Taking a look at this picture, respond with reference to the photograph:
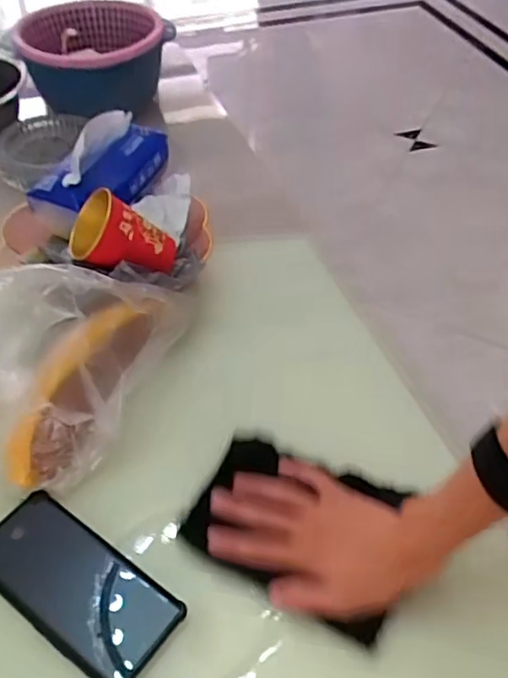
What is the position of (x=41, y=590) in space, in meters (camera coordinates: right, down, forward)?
(-0.159, 0.188, 0.432)

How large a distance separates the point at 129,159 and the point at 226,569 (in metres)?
0.47

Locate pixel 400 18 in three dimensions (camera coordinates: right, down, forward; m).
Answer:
(0.558, -1.212, 2.402)

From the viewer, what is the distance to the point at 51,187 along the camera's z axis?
0.67m

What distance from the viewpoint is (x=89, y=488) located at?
1.650ft

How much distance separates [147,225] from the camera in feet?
1.96

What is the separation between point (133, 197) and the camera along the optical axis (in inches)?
27.96

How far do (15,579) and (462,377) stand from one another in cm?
91.4

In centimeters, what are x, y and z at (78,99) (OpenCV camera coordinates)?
(-27.1, -36.6, 95.3)

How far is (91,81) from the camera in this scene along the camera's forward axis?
921 mm

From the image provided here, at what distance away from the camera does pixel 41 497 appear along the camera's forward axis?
19.28 inches

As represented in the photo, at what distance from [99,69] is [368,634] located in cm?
81.8

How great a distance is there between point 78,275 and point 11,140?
18.68 inches

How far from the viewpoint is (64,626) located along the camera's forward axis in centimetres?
41.6

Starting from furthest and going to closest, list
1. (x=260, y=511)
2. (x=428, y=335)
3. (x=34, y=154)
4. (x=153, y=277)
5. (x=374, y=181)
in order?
(x=374, y=181)
(x=428, y=335)
(x=34, y=154)
(x=153, y=277)
(x=260, y=511)

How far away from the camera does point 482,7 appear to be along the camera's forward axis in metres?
2.37

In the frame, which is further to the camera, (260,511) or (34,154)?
(34,154)

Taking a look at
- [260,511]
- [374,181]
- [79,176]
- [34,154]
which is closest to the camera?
[260,511]

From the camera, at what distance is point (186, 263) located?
631 millimetres

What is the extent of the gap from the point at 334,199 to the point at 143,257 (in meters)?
1.03

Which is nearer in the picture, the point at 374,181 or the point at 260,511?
the point at 260,511

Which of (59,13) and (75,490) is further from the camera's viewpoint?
(59,13)

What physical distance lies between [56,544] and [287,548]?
0.588 feet
